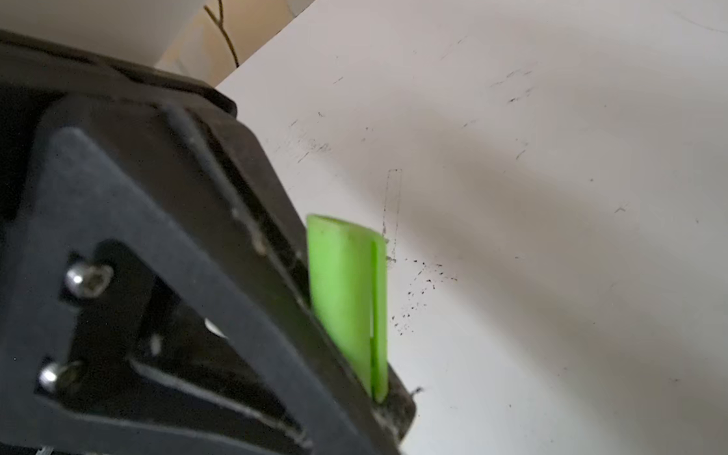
Who's farther from the camera here, the point at (339, 17) or the point at (651, 69)? Answer: point at (339, 17)
Which of these is closer to the viewer: the point at (356, 285) or the point at (470, 181)? Answer: point at (356, 285)
Quick one: the point at (21, 37) or the point at (610, 333), which is farther out from the camera? Answer: point at (610, 333)
how far away is the point at (637, 428) from the camera in this shot
Measure in cm. Answer: 23.6
